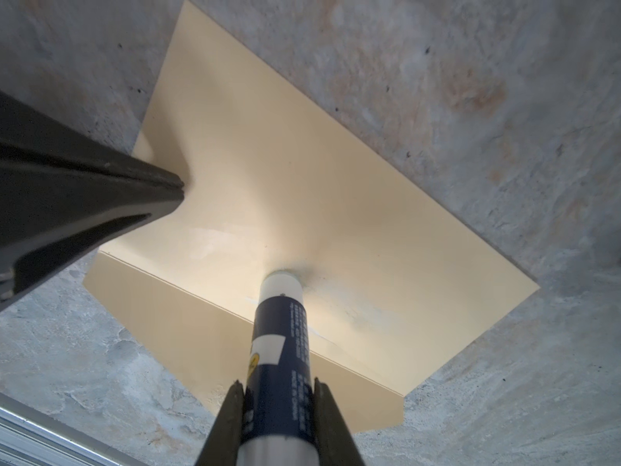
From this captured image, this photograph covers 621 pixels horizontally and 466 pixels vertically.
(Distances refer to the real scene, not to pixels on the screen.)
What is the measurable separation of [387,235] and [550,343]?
0.151 metres

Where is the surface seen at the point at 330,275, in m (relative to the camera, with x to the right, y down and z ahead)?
(0.010, 0.023, 0.147)

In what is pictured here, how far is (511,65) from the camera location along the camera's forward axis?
0.121 meters

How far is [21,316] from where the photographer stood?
12.9 centimetres

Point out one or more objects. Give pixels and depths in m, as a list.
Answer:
- dark blue glue stick (280, 334): 0.100 m

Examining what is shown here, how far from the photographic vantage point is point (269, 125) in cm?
11.3

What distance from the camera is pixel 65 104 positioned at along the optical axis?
0.098 m

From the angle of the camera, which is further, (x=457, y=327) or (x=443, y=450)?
(x=443, y=450)

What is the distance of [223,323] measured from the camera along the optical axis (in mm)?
149

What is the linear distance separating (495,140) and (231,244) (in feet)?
0.433

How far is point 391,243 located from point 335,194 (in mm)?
42

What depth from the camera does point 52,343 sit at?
0.139 m

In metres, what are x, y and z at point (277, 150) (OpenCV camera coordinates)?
(-0.016, -0.034, 0.118)

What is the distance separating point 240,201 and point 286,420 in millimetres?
87

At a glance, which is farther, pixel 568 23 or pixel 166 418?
pixel 166 418

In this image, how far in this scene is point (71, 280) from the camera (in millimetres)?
125

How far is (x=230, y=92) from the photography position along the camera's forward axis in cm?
10.6

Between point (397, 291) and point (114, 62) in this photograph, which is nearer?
point (114, 62)
